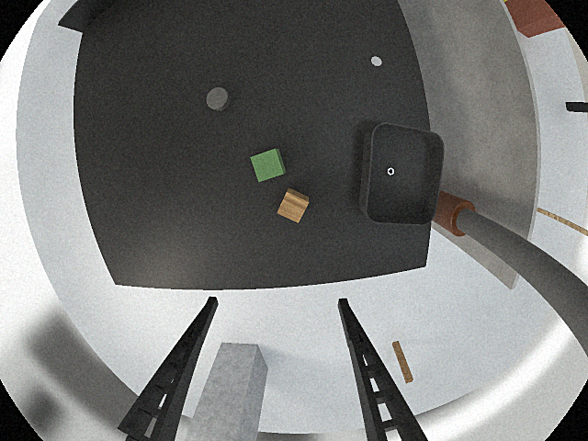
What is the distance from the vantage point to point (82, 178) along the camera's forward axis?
0.407 meters

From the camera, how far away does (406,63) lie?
29.6 cm

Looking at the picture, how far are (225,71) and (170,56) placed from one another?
0.532ft

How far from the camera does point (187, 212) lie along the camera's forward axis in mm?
423

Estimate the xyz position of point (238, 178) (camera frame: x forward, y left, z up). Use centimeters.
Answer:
(39.4, 10.9, 8.2)

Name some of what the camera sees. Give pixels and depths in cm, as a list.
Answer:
- block (268, 164): 33.9 cm
- cylinder (218, 98): 32.4 cm
- coin (376, 61): 30.1 cm
- tray (408, 177): 37.2 cm

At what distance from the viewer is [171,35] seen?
0.938 feet

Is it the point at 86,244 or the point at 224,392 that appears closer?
the point at 224,392

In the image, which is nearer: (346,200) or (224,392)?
(346,200)

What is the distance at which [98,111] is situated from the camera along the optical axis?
1.122ft

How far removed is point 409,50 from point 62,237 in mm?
3122

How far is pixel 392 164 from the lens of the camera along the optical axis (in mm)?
366

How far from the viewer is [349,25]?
0.278 m

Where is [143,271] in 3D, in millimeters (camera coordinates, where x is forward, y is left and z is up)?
(490, 444, -151)

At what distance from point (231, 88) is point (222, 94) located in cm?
3.0

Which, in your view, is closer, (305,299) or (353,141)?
(353,141)

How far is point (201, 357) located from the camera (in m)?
1.590

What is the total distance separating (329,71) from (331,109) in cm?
8.1
